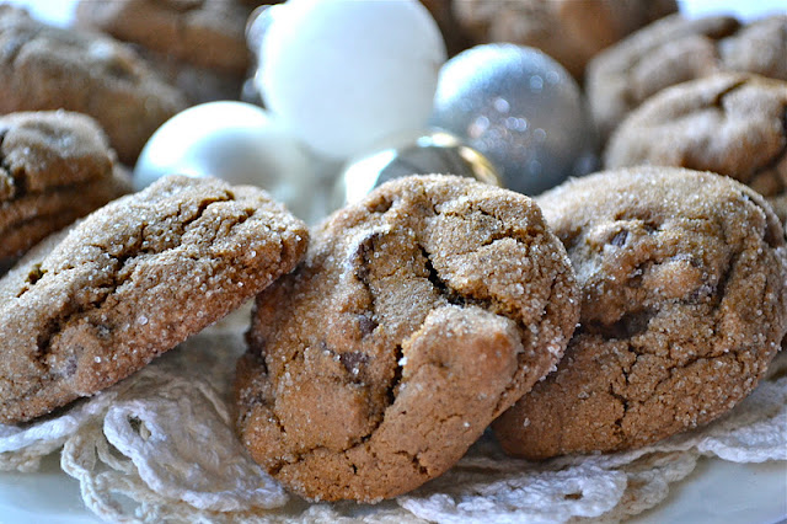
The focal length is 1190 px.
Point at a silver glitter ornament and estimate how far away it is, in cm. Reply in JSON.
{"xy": [518, 115], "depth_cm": 32.0}
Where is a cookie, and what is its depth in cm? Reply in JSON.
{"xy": [401, 337], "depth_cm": 23.1}
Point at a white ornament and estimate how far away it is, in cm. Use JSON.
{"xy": [230, 151], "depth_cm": 29.7}
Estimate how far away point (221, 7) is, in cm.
37.3
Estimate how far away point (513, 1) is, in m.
0.373
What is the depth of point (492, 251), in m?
0.234
